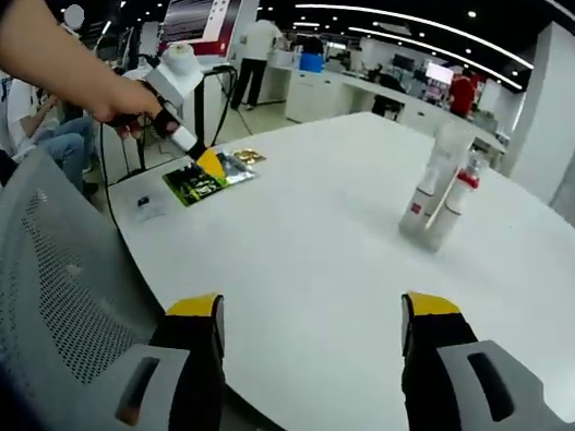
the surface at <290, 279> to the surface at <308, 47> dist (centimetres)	520
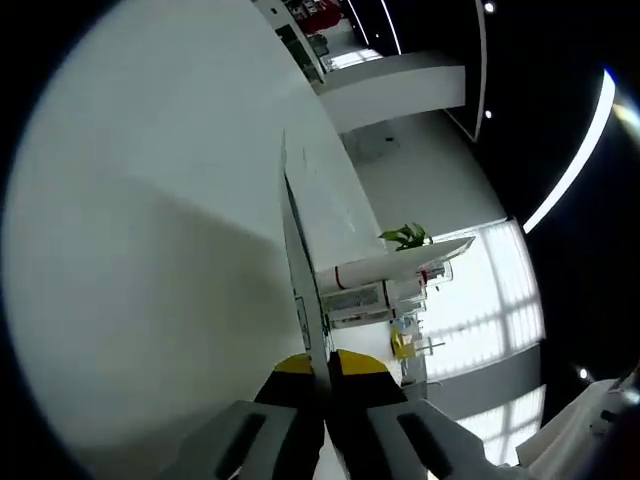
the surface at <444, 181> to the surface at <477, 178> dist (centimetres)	55
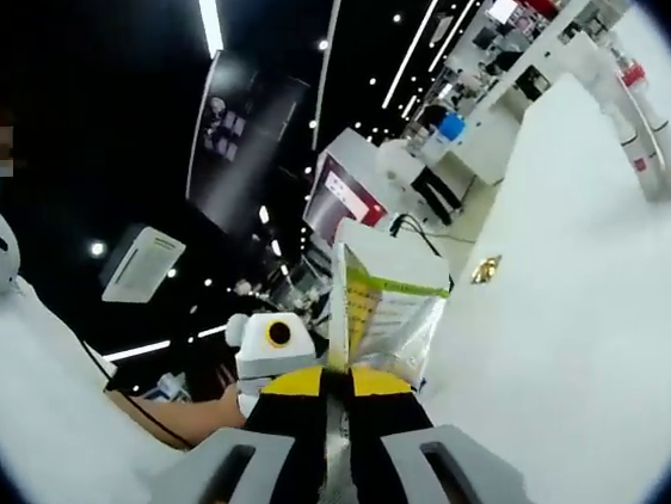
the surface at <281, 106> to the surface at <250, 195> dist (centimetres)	30
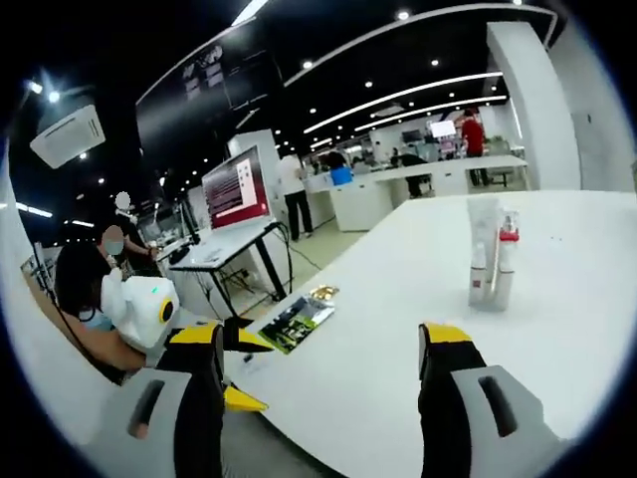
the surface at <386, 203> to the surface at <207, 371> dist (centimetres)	314
